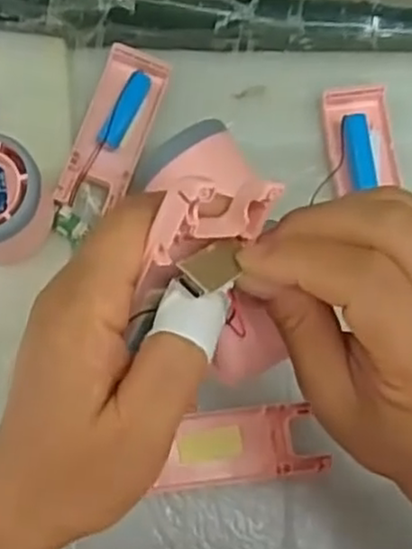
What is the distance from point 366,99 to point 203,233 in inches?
9.31

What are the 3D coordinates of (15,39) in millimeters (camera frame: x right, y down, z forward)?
(-118, -145, 430)

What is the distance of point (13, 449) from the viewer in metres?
0.23

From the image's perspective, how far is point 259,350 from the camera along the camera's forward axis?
298 millimetres

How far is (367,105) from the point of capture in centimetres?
43.9

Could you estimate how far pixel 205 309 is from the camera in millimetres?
230

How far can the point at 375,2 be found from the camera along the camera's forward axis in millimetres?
459

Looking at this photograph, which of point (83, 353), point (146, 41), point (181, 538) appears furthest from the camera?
point (146, 41)

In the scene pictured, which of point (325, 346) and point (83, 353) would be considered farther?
point (325, 346)

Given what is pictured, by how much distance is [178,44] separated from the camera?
447 millimetres

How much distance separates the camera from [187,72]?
1.447 ft

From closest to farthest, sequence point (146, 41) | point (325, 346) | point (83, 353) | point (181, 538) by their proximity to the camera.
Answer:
1. point (83, 353)
2. point (325, 346)
3. point (181, 538)
4. point (146, 41)

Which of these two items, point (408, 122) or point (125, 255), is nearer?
point (125, 255)

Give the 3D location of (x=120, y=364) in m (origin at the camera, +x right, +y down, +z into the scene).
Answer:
(-0.027, 0.028, 0.224)

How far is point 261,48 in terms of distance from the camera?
455 millimetres

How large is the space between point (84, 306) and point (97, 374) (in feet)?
0.07

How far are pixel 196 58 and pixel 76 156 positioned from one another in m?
0.10

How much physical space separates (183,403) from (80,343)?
0.121ft

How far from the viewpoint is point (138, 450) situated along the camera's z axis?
8.58 inches

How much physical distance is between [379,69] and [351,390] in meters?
0.28

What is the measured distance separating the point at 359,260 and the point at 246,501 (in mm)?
216

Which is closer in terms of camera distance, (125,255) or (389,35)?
(125,255)

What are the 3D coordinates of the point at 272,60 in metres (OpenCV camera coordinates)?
(0.041, -0.134, 0.452)
